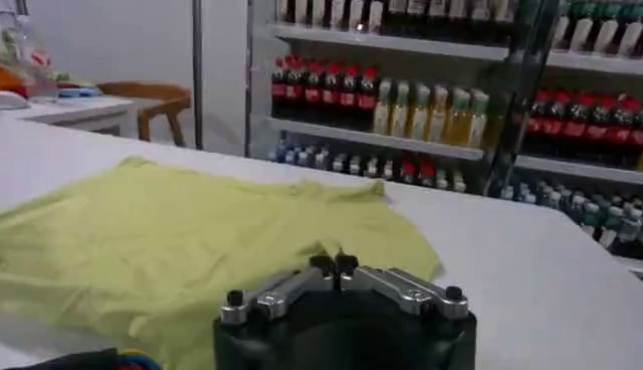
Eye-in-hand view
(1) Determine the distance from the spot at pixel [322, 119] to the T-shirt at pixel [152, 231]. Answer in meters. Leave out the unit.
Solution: 1.064
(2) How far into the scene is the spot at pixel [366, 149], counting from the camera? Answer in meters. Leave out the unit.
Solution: 1.572
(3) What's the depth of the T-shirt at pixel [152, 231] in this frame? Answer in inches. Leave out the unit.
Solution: 15.5
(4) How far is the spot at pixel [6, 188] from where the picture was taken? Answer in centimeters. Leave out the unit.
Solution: 45.4
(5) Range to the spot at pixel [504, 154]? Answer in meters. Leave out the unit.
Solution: 1.160
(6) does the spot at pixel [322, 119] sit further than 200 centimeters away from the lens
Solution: No.
